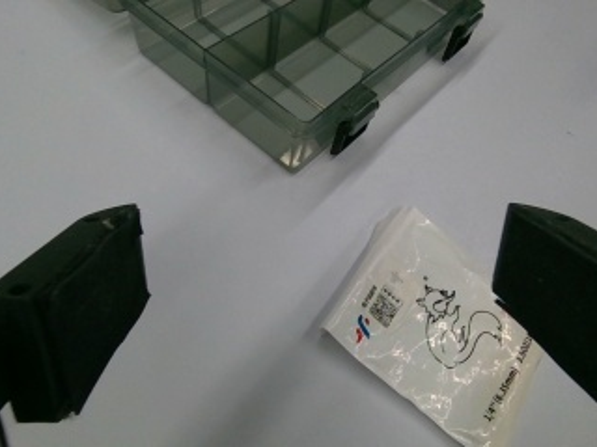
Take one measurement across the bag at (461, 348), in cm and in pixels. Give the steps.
Real size ≈ 8.6 cm
Edges: (363, 264), (519, 398)
Size in pixels = √((519 − 363)² + (398 − 264)²) = 206 px
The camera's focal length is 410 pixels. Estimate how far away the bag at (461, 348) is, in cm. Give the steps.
Distance from the camera = focal length × real size ÷ size in pixels = 410 × 8.6 ÷ 206 = 17.1 cm
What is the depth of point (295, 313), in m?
0.175
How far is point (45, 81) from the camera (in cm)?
22.0
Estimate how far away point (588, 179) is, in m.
0.238
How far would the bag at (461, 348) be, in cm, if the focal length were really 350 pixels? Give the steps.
Distance from the camera = focal length × real size ÷ size in pixels = 350 × 8.6 ÷ 206 = 14.6 cm
